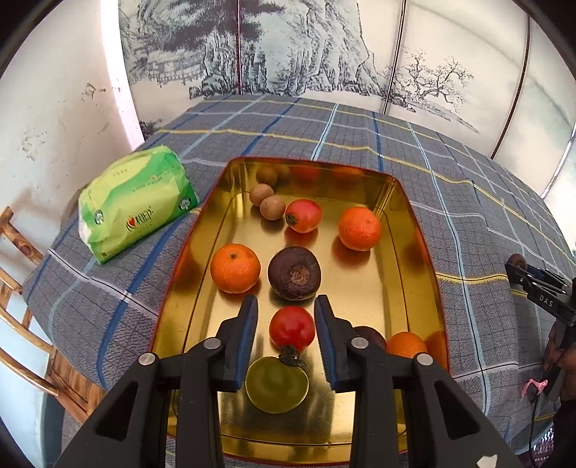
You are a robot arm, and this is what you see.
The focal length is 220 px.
### From this vantage point, how far off is the spot at pixel (171, 335)? Answer in a sentence.
As far as I can tell, the spot at pixel (171, 335) is 118 millimetres from the camera.

### the depth at the spot at pixel (357, 305)? Answer in a sentence.
The camera sees the spot at pixel (357, 305) at a depth of 172 millimetres.

### Where along the depth axis is the spot at pixel (198, 258), counting from the camera? Answer in a sentence.
Seen from the camera, the spot at pixel (198, 258) lies at a depth of 164 millimetres.

### Could you figure out which of the spot at pixel (326, 291) and the spot at pixel (231, 282) is farther away? Answer in a sentence.
As for the spot at pixel (326, 291) and the spot at pixel (231, 282), the farther away is the spot at pixel (326, 291).

### Could you estimate how far the spot at pixel (405, 140) is from the camera? Answer in a sentence.
In this image, the depth of the spot at pixel (405, 140) is roughly 392 millimetres.

